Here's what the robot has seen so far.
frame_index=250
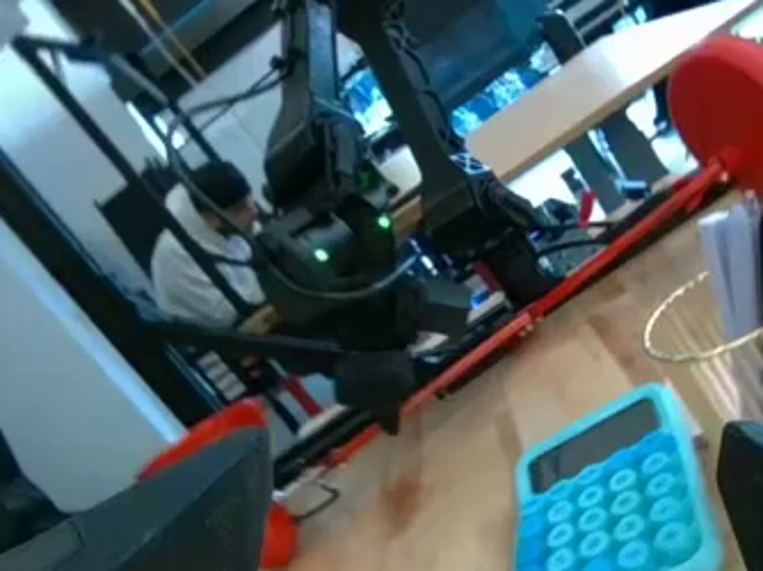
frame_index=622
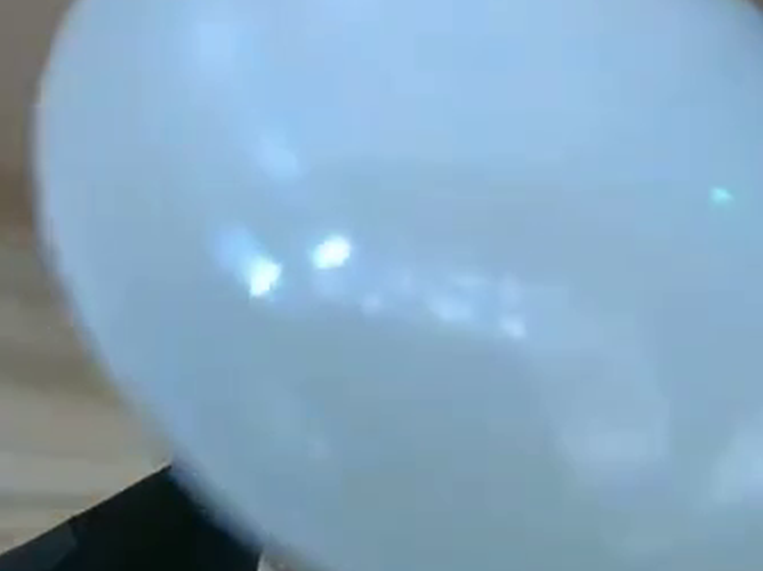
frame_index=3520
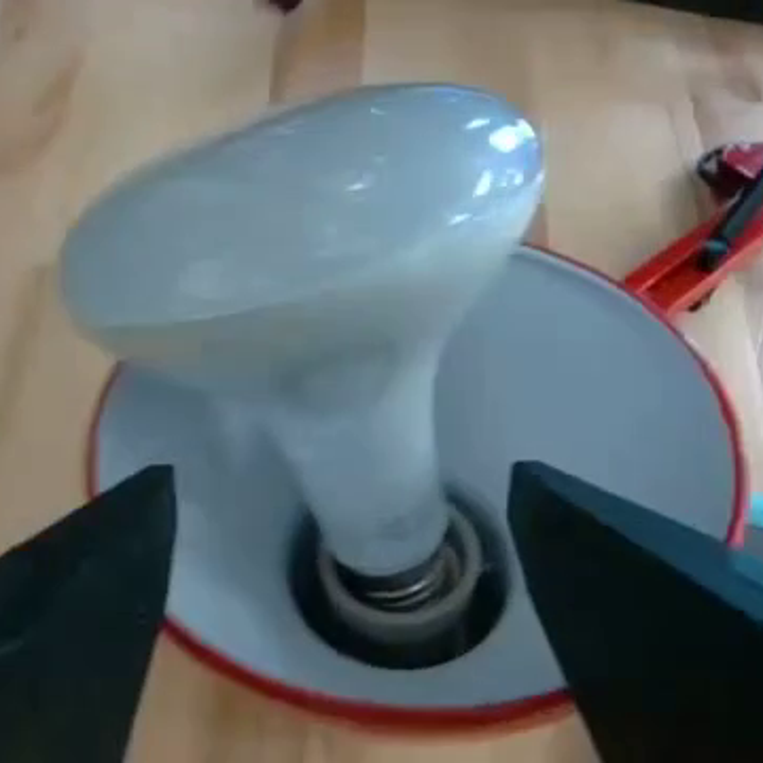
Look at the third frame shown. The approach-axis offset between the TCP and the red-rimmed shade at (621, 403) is 4 centimetres.
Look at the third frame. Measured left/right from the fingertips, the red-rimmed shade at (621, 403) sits 6 centimetres to the right.
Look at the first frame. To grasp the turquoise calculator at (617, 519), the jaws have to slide right.
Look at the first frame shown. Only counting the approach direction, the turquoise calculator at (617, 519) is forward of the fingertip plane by 22 centimetres.
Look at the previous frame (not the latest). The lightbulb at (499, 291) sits 6 centimetres from the gripper's fingertips.
